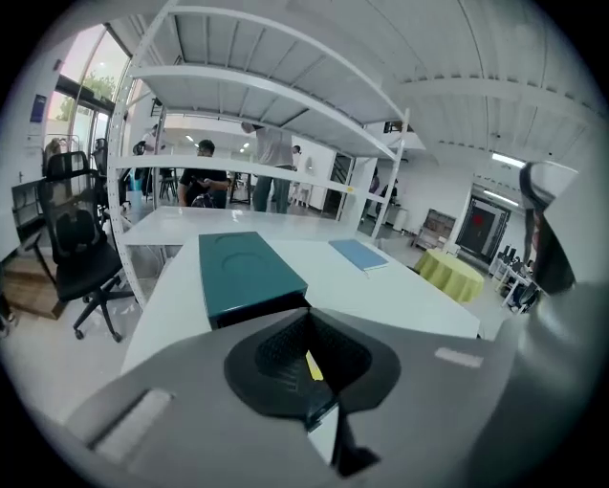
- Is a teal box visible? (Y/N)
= Y
